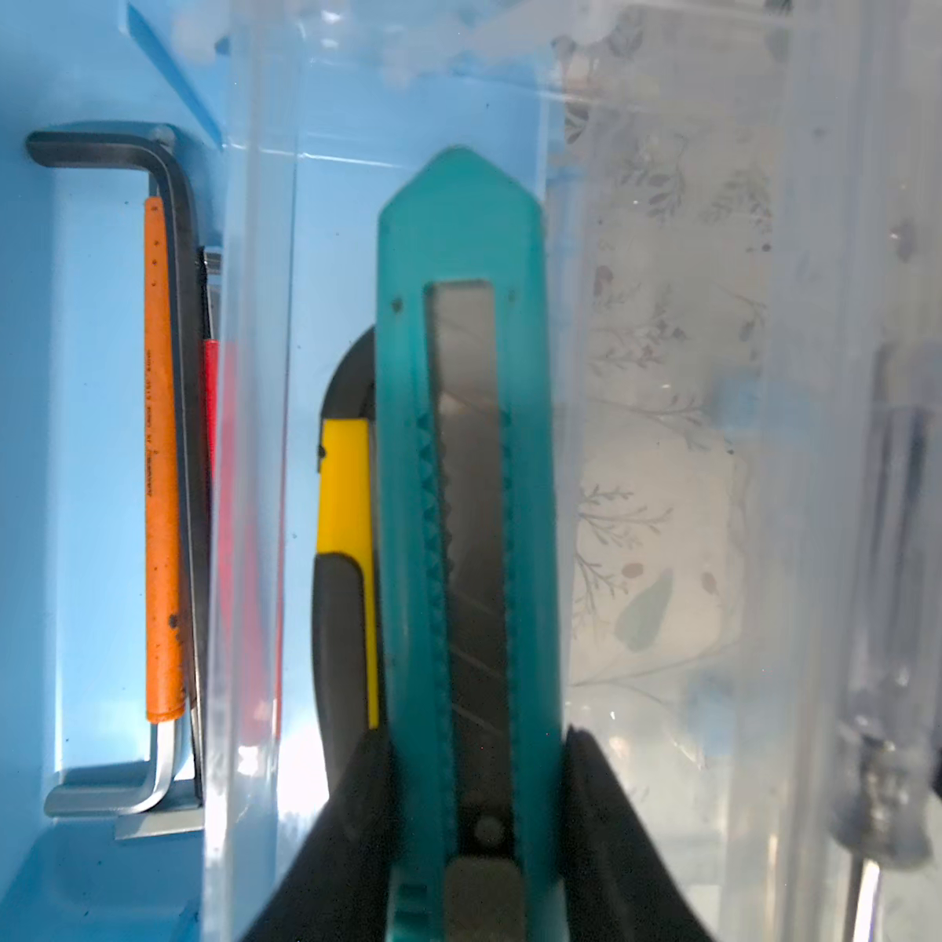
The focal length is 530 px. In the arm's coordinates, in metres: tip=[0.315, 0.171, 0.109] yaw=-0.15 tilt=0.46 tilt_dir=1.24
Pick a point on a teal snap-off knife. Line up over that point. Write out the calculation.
Teal snap-off knife: at (505, 786)
Spot straight below the gripper: (476, 760)
Error right in the image ≈ 0.003 m
Error up in the image ≈ 0.007 m (measured in the arm's xy plane; from this camera angle, the point appears below the landing spot)
Image right, in the arm's axes = (cos(yaw), sin(yaw)) = (cos(-0.15), sin(-0.15)) = (0.989, -0.149)
Image up, in the arm's axes = (-sin(yaw), cos(yaw)) = (0.149, 0.989)
Move = error right × image right + error up × image up = 0.003 × (0.989, -0.149) + 0.007 × (0.149, 0.989) = (0.004, 0.006) m
New position = tip + move = (0.315, 0.171) + (0.004, 0.006) = (0.319, 0.177) m
Distance to move = √(0.004² + 0.006²) = 0.007 m
Lined up before the move (within 0.02 m)? 0.007 < 0.02, so yes
